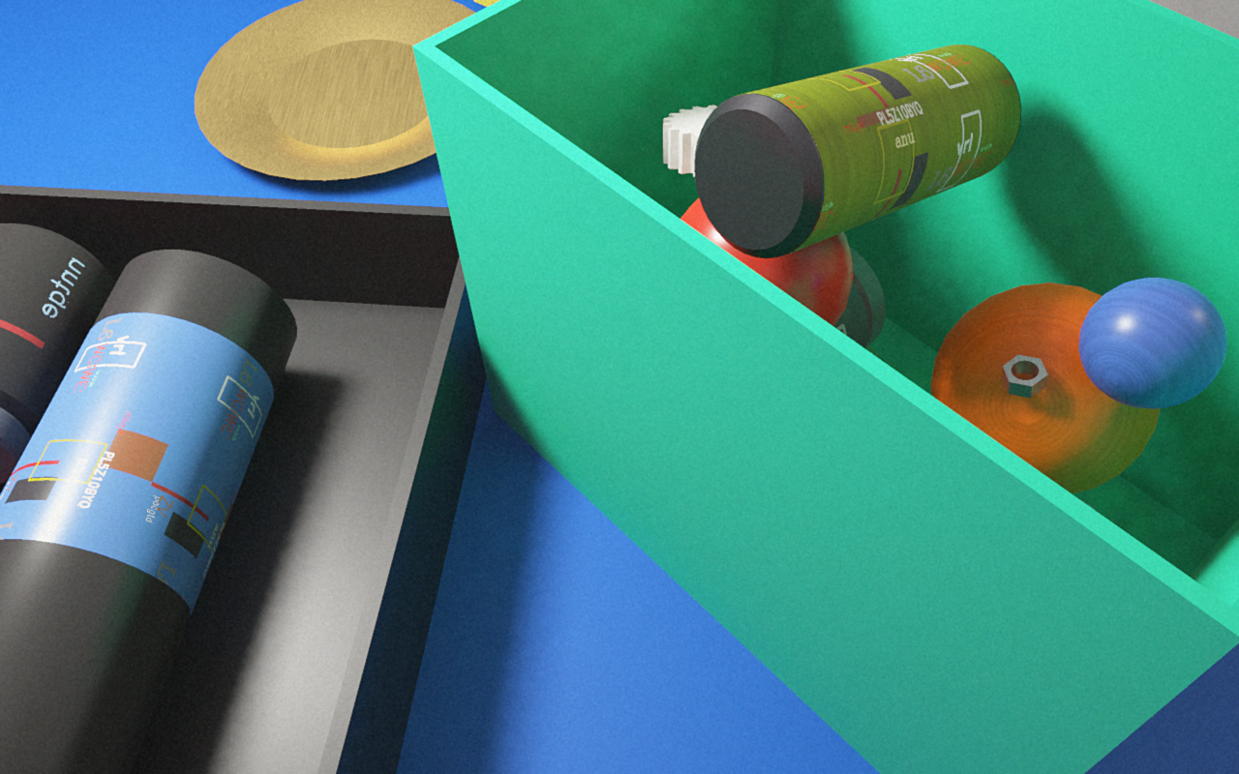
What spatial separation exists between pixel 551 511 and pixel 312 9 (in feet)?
1.493

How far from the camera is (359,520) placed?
19.04 inches

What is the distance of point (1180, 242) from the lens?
39.0 centimetres

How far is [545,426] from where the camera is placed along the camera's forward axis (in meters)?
0.475

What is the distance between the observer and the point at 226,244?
1.772 ft

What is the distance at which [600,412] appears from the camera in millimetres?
412

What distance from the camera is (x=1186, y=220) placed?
383 millimetres

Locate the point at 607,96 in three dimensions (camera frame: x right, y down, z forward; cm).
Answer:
(-0.5, -12.5, 42.9)

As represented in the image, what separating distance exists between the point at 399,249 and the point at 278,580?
0.592ft

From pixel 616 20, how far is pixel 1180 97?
0.212 metres

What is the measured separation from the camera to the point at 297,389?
1.749 ft

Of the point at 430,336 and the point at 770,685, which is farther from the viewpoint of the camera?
the point at 430,336

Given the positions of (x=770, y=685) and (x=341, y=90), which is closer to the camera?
(x=770, y=685)

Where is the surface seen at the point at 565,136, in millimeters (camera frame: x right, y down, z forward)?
(-23, -107, 425)

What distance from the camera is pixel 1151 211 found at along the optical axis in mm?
392

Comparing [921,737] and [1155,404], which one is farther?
[921,737]

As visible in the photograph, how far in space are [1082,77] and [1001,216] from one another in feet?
0.262

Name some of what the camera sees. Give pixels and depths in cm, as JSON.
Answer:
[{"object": "plate", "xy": [324, 88], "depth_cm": 68.8}, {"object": "can", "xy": [852, 146], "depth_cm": 31.2}]
